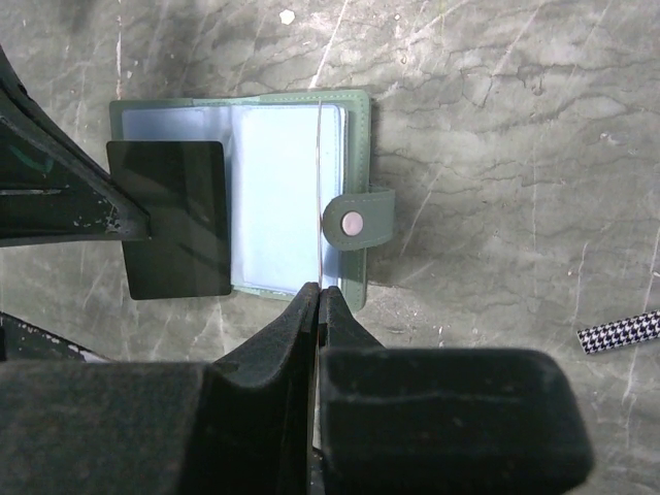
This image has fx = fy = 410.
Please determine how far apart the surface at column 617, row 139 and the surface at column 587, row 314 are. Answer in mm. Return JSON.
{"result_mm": 68}
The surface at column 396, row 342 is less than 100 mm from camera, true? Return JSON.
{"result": false}
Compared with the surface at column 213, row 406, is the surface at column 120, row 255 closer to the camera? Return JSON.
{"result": false}
